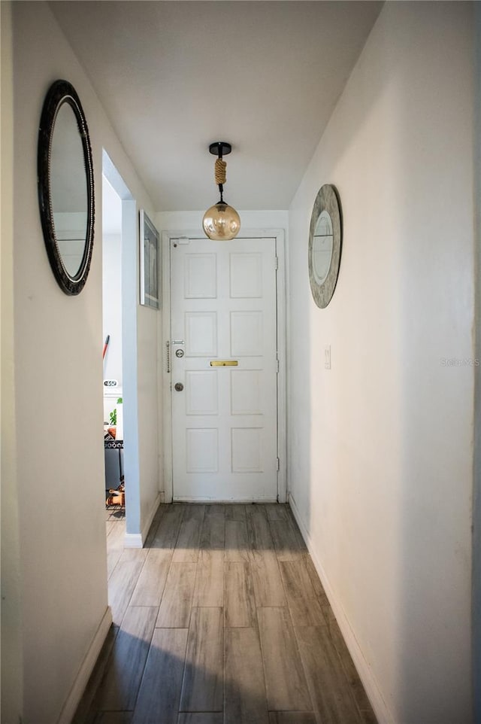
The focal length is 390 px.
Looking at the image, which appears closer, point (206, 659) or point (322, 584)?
point (206, 659)

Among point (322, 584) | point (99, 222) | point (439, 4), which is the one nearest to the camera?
point (439, 4)

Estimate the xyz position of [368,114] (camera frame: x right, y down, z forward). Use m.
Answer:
(0.43, -0.83, 1.30)

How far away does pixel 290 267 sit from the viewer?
115 inches

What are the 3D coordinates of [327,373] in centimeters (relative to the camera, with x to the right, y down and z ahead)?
(42, 6, 189)

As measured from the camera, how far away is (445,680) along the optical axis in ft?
3.02

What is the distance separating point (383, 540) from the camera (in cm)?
119

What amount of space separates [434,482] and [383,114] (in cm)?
106

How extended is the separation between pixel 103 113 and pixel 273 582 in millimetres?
2313

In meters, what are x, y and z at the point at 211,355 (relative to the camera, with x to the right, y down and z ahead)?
(-0.23, -0.05, 3.03)

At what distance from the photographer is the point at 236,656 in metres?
1.48

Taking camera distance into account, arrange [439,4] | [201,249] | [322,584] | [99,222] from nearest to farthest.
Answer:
[439,4], [99,222], [322,584], [201,249]

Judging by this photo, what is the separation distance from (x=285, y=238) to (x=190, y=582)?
2.40m

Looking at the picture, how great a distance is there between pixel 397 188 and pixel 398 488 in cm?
84

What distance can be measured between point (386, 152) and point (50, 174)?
0.98 metres

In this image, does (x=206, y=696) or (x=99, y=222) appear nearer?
(x=206, y=696)

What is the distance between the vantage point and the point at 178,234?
301 centimetres

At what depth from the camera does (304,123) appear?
1.79 meters

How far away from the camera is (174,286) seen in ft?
9.89

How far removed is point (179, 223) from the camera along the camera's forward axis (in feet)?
9.87

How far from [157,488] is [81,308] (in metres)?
1.91

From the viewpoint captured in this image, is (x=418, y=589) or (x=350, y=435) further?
(x=350, y=435)

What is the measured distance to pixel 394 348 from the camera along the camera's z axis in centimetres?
112
